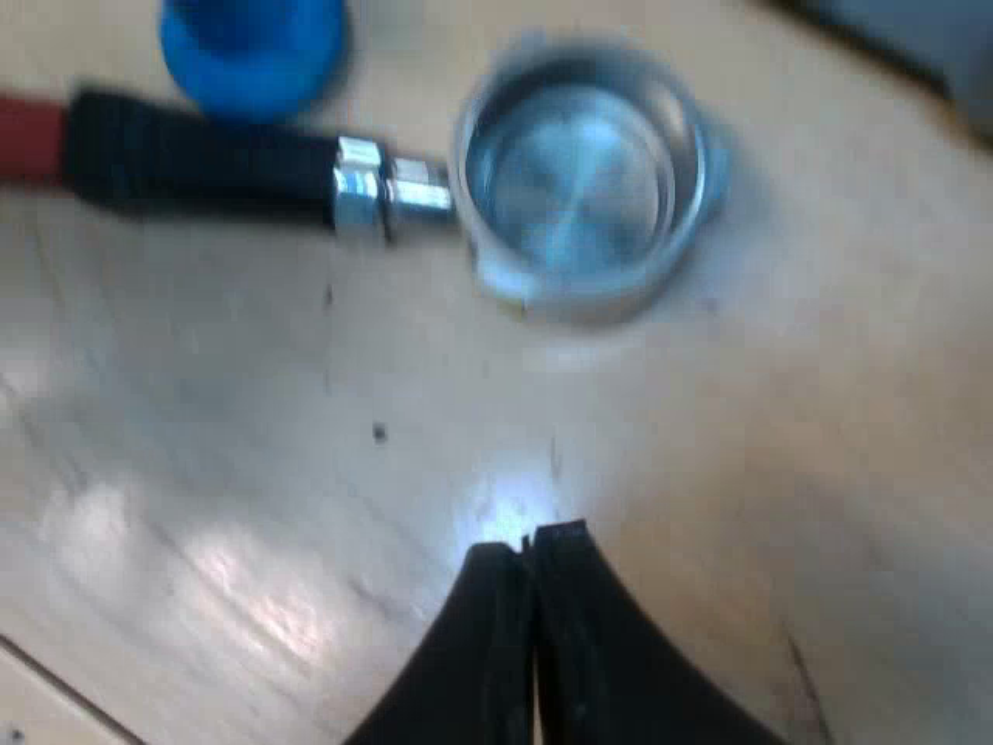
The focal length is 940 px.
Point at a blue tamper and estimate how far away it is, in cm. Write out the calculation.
Pixel: (249, 48)
Edge pixels: (165, 61), (345, 61)
Apparent size = 345 − 165 = 180 px
True size ≈ 4.6 cm
Distance from the camera = focal length × true size / apparent size = 940 × 4.6 / 180 = 24.0 cm
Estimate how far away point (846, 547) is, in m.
0.239
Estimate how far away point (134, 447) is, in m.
0.255
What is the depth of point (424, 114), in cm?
25.6
